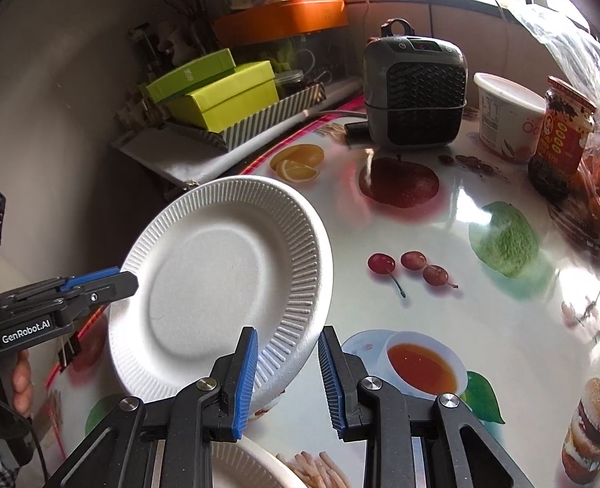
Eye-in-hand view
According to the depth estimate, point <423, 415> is sixty-two millimetres from the camera.
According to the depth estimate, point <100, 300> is one hundred thirty millimetres from the camera.
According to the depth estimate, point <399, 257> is one hundred eighty-six millimetres from the camera.
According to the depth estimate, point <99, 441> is thirty-nine millimetres from the camera.
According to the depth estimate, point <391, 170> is two hundred fifty-three millimetres from the camera.
